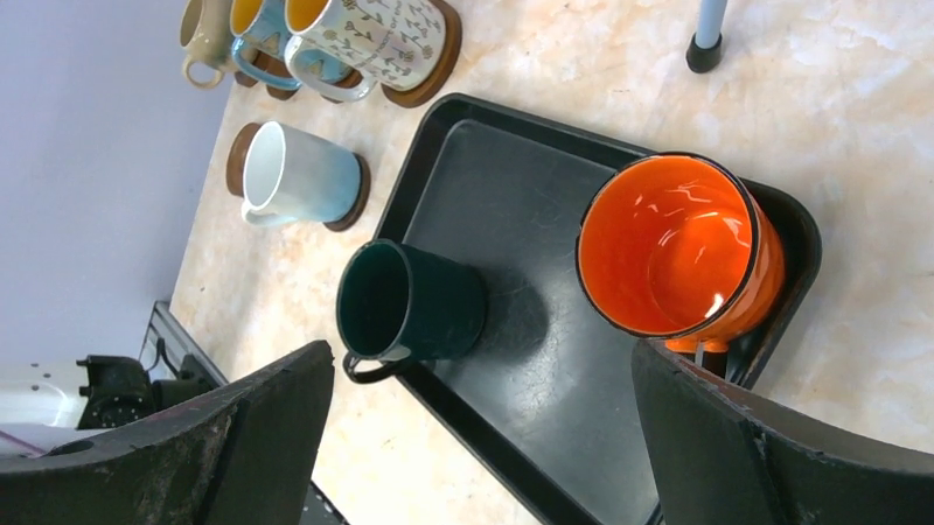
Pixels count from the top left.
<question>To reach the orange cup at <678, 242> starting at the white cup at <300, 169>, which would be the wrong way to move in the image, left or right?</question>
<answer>left</answer>
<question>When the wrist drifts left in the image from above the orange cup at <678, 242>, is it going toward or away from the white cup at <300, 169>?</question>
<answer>toward</answer>
